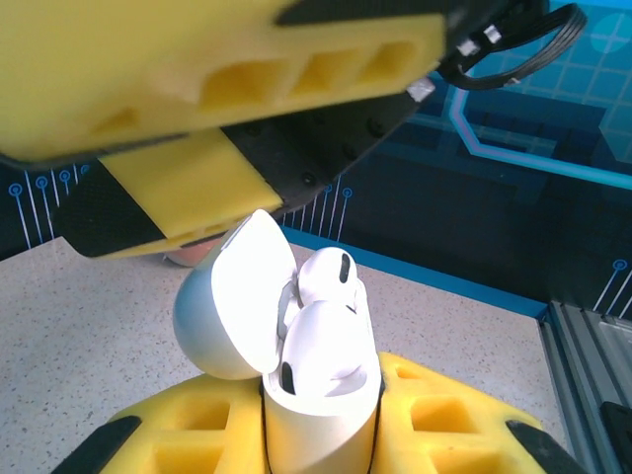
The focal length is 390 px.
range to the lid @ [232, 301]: 6.2 centimetres.
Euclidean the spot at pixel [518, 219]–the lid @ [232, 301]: 62.1 centimetres.
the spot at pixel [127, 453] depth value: 5.3 centimetres.
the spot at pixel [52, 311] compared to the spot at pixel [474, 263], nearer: The spot at pixel [52, 311].
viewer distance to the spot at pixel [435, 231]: 64.2 centimetres.
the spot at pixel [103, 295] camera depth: 47.6 centimetres.
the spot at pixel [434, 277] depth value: 64.5 centimetres.
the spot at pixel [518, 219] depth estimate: 58.9 centimetres.
